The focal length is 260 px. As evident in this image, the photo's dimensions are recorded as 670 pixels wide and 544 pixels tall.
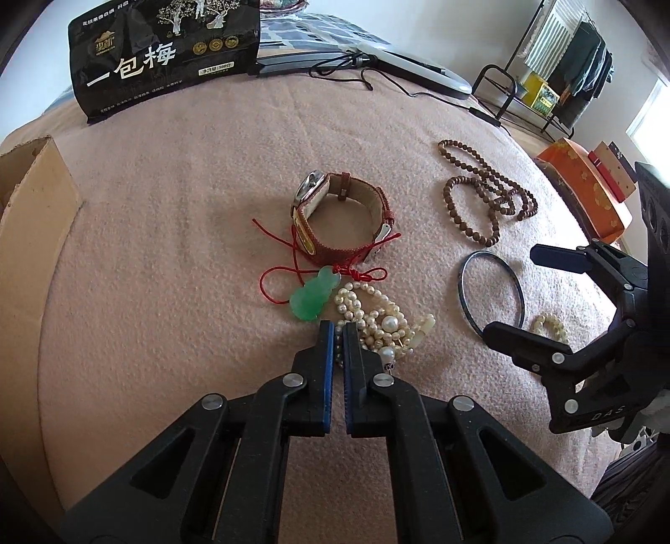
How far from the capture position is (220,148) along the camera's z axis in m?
0.167

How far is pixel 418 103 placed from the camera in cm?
29.2

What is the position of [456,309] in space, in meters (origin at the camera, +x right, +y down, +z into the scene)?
(0.072, 0.027, 0.142)

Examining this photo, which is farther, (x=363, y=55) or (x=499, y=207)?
(x=363, y=55)

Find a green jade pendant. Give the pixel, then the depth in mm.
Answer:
(312,299), 123 mm

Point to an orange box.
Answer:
(586, 188)

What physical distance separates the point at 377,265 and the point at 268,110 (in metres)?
0.179

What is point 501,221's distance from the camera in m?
0.199

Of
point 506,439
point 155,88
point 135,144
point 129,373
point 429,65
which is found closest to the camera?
point 506,439

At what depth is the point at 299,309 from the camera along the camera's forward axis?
0.394 ft

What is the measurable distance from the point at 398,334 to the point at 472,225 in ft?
0.391

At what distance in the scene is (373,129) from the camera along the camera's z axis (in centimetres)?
22.2

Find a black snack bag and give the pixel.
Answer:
[163,55]

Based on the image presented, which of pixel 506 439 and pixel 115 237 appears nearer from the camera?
pixel 506 439

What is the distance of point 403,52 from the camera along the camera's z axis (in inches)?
17.93

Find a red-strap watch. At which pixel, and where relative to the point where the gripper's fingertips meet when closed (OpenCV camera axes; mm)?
[339,213], offset (2, -66, 28)

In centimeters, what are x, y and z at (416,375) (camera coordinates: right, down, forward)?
(4.1, 5.6, 11.8)

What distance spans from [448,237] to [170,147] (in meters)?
0.224

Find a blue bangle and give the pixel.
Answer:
[492, 291]

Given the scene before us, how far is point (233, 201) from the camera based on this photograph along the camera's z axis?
0.145 metres

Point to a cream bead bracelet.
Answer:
(550, 324)

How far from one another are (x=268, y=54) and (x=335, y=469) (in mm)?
465

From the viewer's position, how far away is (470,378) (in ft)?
0.400
